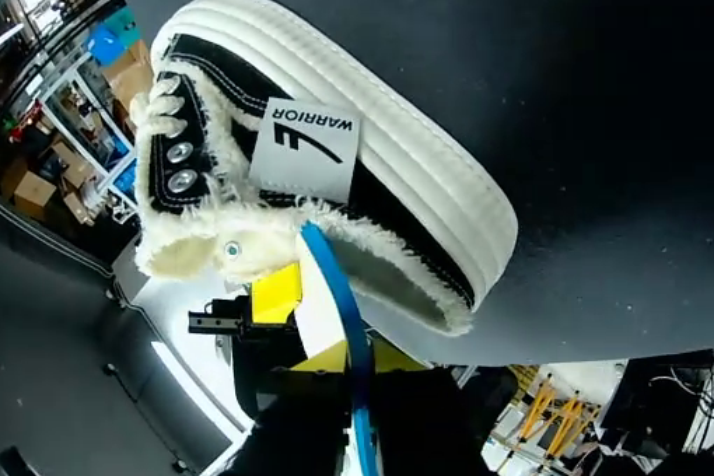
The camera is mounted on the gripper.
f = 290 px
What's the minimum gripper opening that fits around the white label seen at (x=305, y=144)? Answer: 3.7cm
